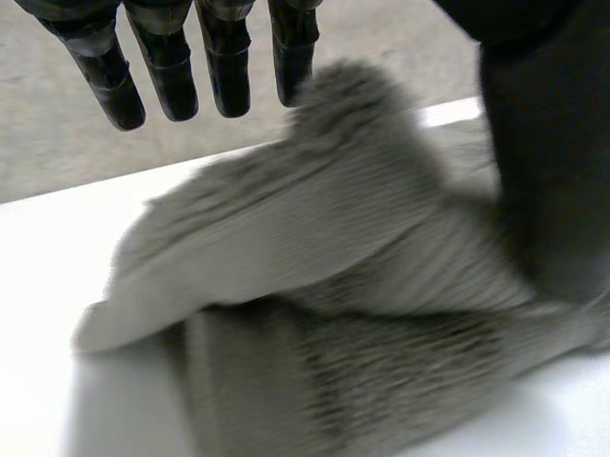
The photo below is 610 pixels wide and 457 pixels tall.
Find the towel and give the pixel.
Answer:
(337, 301)

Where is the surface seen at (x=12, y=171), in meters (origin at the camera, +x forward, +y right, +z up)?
(0.539, -0.375, 0.074)

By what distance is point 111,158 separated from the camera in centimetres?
58.9

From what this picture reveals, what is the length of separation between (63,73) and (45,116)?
60 mm

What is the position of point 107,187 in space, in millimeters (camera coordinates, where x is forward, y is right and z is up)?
(545, -255, 53)

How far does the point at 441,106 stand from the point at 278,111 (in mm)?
325

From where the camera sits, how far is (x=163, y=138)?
2.019ft

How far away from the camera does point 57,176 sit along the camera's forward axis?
1.847 ft

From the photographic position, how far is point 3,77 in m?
0.51

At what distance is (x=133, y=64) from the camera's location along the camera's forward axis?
22.70 inches

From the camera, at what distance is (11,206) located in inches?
19.73

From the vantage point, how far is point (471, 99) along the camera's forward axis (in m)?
0.84

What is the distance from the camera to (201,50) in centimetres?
61.0

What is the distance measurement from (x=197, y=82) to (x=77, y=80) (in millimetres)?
156
